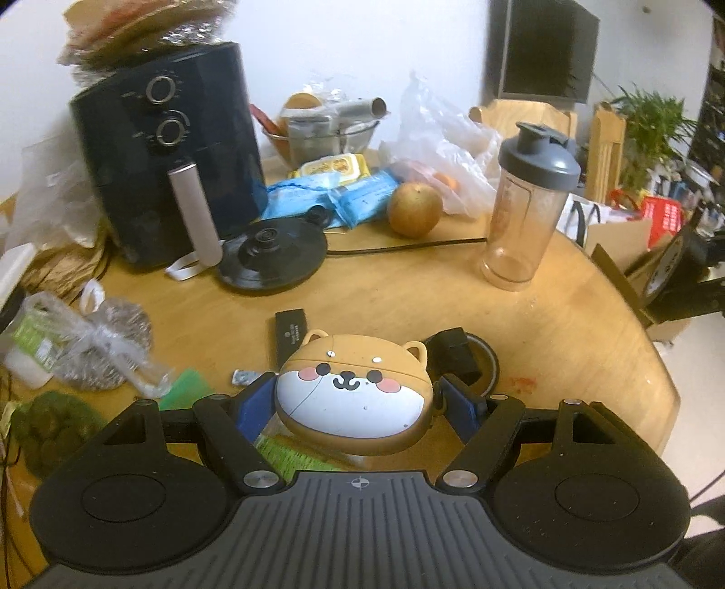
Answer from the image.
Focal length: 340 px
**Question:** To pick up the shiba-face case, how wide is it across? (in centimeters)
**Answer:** 6.3 cm

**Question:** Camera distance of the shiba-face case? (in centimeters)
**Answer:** 12.3 cm

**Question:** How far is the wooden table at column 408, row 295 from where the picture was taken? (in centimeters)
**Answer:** 38.5 cm

